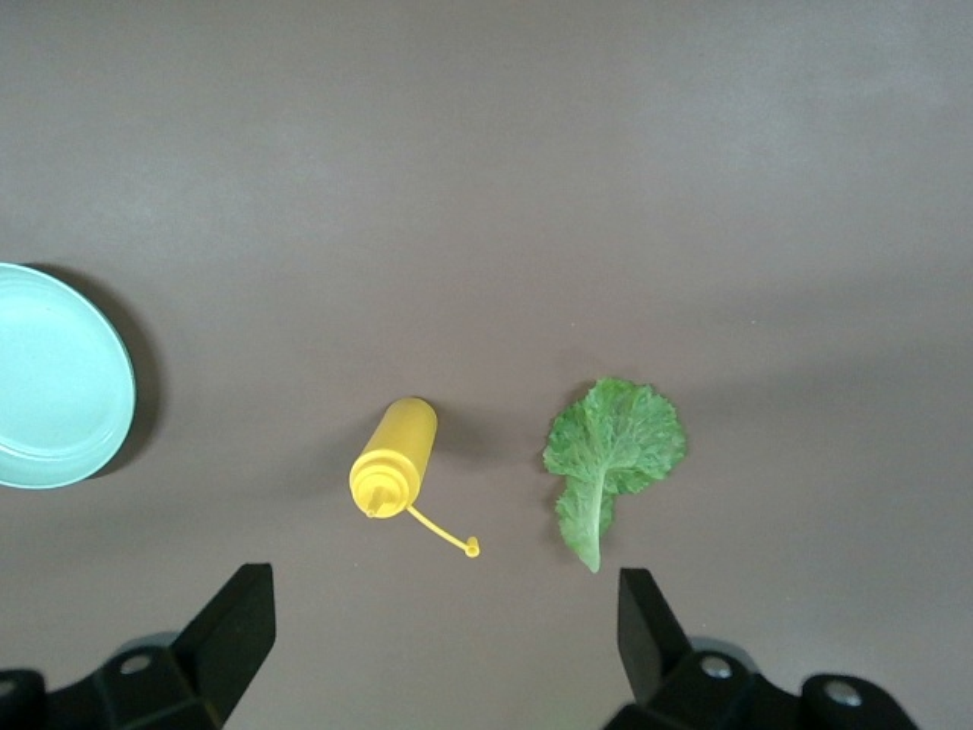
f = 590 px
If the leaf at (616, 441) were moved slightly rightward in the frame, would it get farther from the yellow bottle at (386, 475) in the image? Yes.
If I want a cropped picture showing the leaf without the yellow bottle at (386, 475), should I cut from the left or right side? Left.
